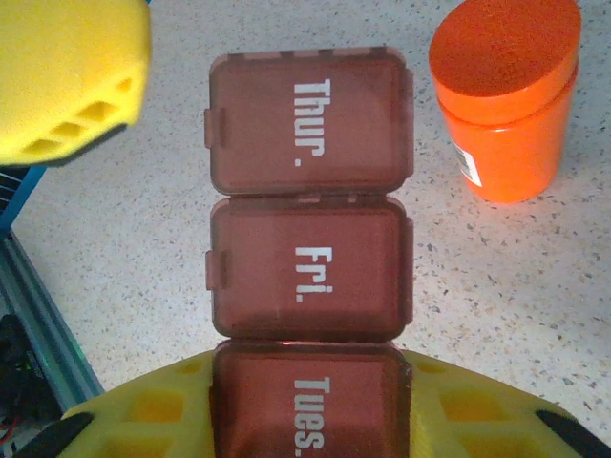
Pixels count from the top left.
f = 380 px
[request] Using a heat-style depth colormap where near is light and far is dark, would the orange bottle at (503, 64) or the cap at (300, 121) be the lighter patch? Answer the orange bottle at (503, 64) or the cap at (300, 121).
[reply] the cap
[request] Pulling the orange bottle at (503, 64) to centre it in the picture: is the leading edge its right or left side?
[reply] left
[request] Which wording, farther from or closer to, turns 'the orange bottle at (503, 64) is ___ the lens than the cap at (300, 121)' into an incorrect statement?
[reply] closer to
